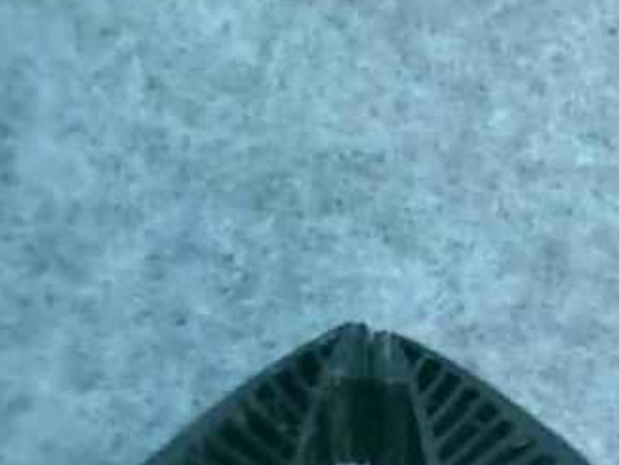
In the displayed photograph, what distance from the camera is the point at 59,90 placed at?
134 mm

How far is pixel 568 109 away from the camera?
133mm

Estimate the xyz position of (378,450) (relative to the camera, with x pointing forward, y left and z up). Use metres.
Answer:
(0.111, -0.009, -0.028)

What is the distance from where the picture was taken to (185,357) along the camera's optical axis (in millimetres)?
130

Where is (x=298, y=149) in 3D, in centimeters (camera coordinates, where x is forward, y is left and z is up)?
(13.2, 0.2, 1.3)

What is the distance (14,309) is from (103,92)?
3.4 centimetres

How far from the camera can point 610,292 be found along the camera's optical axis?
13.0cm

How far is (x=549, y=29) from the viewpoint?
13.4 centimetres

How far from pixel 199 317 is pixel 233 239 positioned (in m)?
0.012

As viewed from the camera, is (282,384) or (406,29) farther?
(406,29)

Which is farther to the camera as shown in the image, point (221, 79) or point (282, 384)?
point (221, 79)

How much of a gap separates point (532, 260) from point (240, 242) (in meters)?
0.045

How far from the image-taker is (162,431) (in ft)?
0.425

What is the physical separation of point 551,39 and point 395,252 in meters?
0.043

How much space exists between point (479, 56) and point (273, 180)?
38 mm

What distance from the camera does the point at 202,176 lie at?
0.434 ft

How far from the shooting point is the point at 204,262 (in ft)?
0.430

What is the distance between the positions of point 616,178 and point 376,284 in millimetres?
42

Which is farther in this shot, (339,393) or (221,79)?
(221,79)

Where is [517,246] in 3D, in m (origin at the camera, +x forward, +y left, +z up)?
(0.131, -0.032, -0.002)

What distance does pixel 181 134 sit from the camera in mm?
133
